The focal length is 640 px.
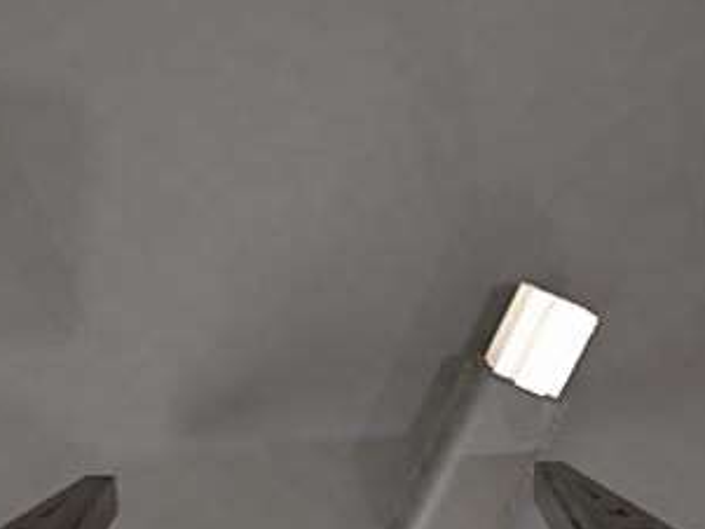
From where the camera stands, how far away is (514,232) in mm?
112

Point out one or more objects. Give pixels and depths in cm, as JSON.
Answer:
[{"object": "plug", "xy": [486, 448], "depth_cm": 10.6}]

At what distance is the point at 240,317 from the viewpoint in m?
0.113

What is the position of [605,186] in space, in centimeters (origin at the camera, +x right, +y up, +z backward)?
(4.4, 1.3, -11.1)

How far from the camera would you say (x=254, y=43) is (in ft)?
0.343

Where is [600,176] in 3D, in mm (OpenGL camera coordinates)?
(43, 15, -111)

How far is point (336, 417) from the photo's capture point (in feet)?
0.384

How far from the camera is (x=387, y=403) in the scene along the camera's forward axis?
0.117 m

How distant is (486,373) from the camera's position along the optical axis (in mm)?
105

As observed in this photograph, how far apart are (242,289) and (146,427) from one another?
0.103 ft

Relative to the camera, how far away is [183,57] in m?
0.104

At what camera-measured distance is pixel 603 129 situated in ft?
0.358

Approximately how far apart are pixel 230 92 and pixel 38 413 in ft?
0.219
